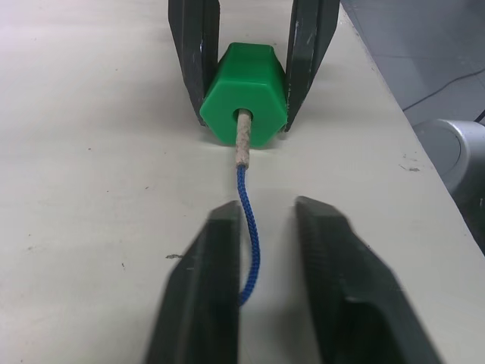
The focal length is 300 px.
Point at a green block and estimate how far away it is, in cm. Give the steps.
Pixel: (248, 81)
Edges: (208, 91), (284, 97)
Size in pixels = sqrt((284 - 208)**2 + (97 - 91)**2) = 76 px
Actual size ~ 2.6 cm
Distance from the camera = focal length * actual size / size in pixels = 300 * 2.6 / 76 = 10.3 cm
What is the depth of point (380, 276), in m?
0.065
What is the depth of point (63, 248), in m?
0.095
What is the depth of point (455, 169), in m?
0.278
